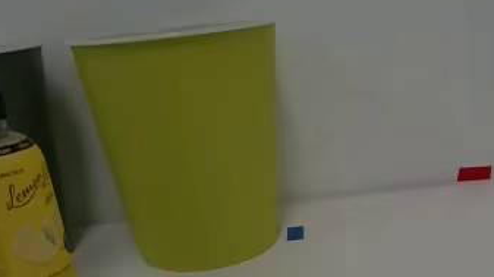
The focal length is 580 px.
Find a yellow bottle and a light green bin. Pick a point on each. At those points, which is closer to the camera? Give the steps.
Yellow bottle: at (15, 222), depth ≈ 42.6 cm
Light green bin: at (191, 142), depth ≈ 52.1 cm
Compare the depths: 42.6 < 52.1
Closer to the camera: yellow bottle
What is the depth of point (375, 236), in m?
0.622
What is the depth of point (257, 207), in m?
0.582
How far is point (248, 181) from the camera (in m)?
0.563
